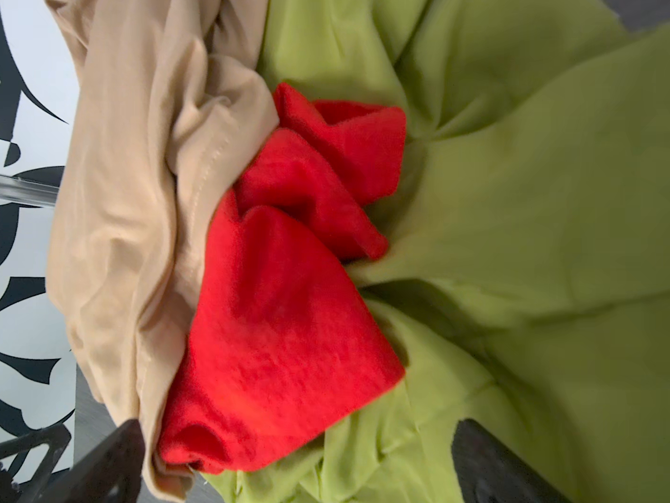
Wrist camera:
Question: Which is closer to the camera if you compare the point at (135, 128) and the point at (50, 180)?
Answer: the point at (135, 128)

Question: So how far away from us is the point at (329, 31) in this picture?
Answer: approx. 5.5 inches

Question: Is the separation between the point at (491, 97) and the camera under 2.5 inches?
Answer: no

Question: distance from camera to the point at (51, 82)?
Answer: approx. 12.8 inches

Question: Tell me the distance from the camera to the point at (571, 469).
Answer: approx. 3.7 inches

